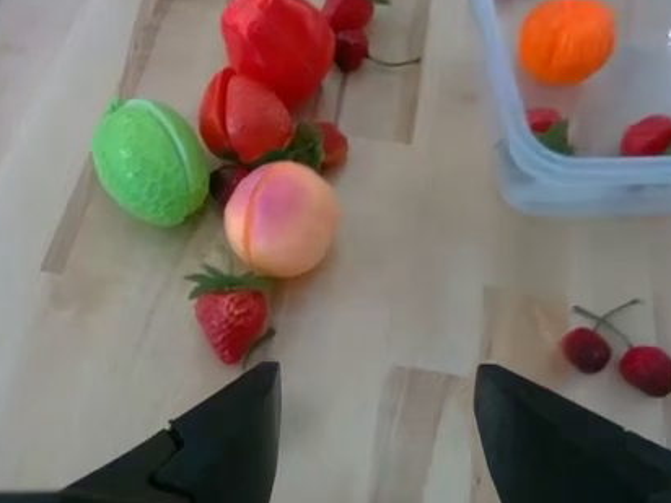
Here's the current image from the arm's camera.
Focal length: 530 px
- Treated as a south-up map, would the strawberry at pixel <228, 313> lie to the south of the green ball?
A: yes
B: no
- B
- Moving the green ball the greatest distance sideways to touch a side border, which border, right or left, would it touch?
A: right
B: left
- A
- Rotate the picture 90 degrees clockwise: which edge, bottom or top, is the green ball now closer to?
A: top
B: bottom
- A
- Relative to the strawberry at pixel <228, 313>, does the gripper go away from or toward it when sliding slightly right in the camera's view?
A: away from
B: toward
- A
